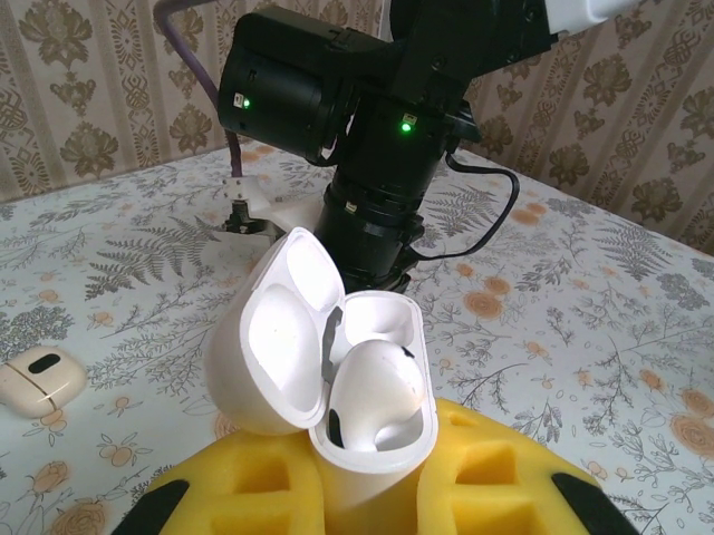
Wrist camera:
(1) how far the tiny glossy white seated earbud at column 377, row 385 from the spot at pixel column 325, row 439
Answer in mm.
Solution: 11 mm.
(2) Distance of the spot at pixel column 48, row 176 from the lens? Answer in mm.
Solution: 529 mm.
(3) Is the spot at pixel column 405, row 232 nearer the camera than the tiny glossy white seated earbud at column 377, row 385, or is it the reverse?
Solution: The tiny glossy white seated earbud at column 377, row 385.
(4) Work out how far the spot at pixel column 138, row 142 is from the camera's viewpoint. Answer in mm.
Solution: 593 mm.
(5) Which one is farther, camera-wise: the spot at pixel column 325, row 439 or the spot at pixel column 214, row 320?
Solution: The spot at pixel column 214, row 320.
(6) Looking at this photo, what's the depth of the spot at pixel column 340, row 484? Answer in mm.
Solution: 65 mm.
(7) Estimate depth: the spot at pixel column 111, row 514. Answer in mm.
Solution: 252 mm.
